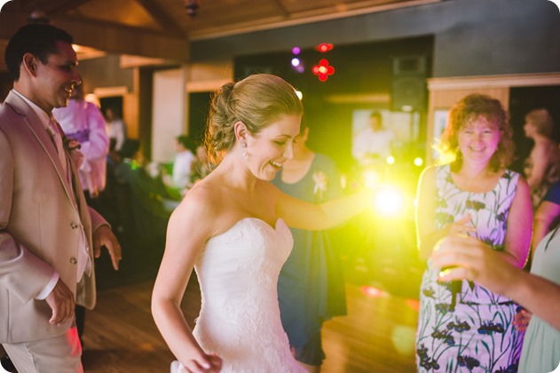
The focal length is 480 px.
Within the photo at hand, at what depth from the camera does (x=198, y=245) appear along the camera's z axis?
4.60 feet

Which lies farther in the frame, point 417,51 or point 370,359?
point 417,51

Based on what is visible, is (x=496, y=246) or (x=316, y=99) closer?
(x=496, y=246)

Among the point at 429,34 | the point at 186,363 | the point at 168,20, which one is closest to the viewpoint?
the point at 186,363

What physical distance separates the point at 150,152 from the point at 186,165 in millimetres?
3620

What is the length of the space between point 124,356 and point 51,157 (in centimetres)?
217

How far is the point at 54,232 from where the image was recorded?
5.55 ft

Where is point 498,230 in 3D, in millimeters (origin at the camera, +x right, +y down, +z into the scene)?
(964, 194, 2127)

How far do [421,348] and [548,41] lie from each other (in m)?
4.39

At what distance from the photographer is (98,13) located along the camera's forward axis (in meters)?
8.73

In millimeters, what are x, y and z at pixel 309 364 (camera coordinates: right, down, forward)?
(169, 1028, 2781)

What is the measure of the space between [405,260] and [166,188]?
10.4ft

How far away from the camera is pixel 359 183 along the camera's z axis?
84.3 inches

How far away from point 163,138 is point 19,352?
8.97m

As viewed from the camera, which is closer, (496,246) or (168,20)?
(496,246)

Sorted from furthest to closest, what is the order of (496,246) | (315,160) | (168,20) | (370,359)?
(168,20)
(370,359)
(315,160)
(496,246)

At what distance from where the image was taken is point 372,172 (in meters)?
2.01

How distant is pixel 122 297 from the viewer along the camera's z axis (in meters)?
4.65

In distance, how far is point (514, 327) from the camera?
6.70ft

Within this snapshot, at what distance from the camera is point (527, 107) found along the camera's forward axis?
5340mm

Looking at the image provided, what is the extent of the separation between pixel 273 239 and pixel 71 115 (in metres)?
2.88

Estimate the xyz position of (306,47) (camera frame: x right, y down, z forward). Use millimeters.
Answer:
(409, -2134, 7398)

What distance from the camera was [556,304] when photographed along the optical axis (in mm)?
945
